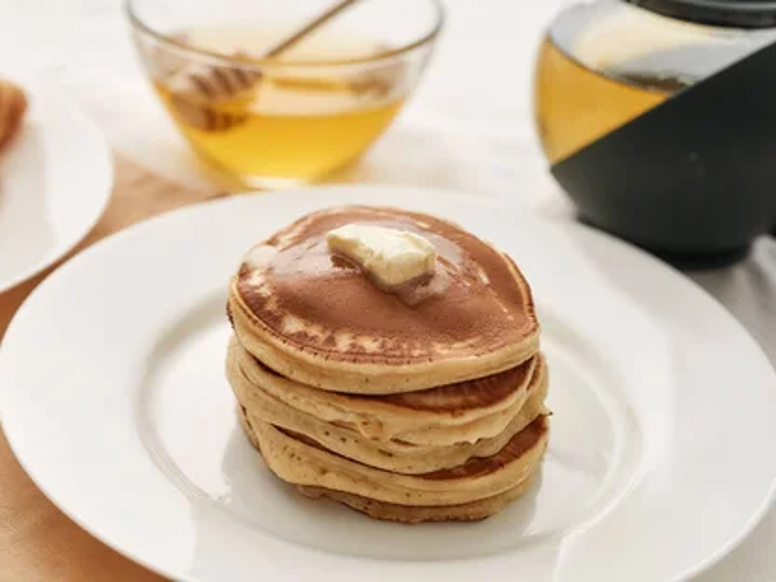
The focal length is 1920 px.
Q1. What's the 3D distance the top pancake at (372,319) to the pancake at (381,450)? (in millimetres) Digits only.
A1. 41

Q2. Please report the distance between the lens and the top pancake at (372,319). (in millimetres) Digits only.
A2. 597

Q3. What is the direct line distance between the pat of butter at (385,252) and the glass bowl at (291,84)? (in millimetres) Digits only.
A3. 177

